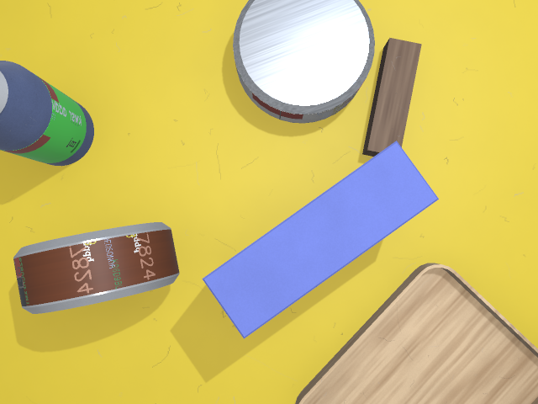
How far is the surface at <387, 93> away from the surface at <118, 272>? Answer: 19.1 centimetres
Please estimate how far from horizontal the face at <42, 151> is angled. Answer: 90°
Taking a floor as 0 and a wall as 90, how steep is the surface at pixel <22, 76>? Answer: 67°
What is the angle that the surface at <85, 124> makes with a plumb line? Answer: 1°
